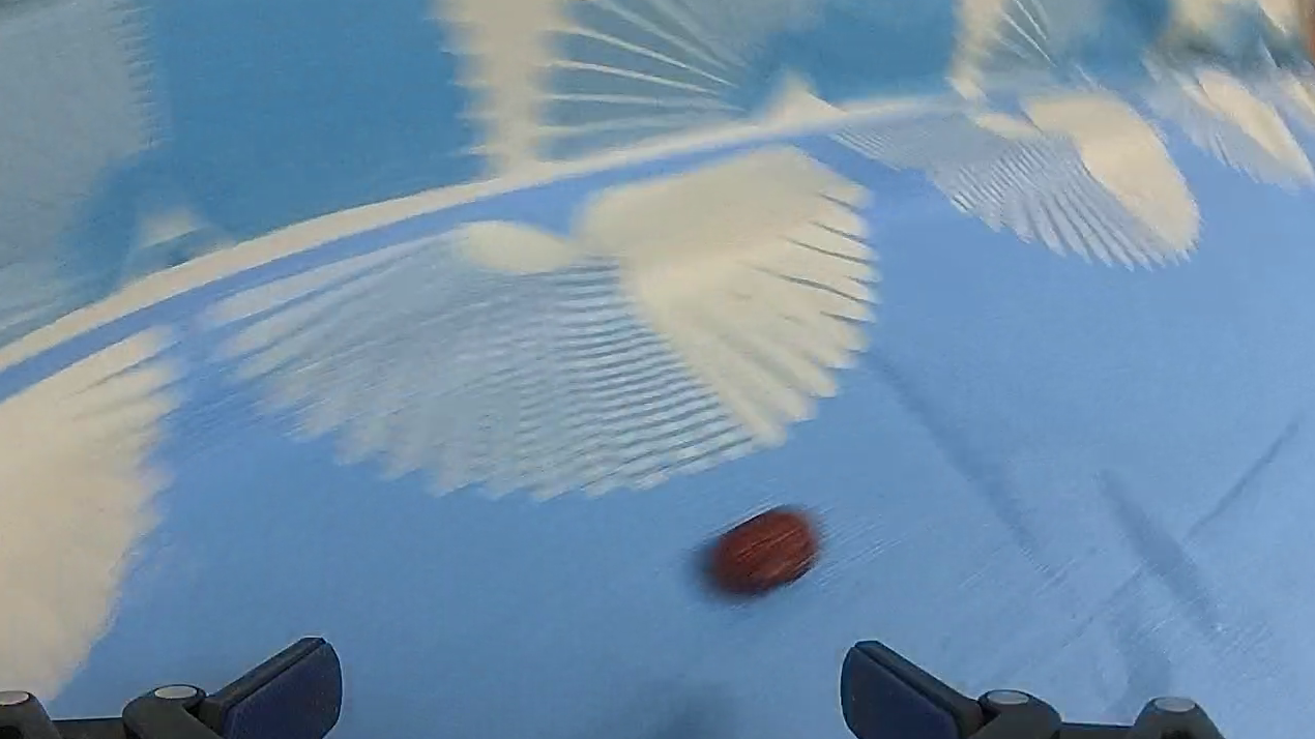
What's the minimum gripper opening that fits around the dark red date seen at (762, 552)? About 2.2 centimeters across.
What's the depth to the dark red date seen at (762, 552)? Roughly 21.2 centimeters.
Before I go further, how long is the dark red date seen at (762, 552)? around 3.6 centimeters
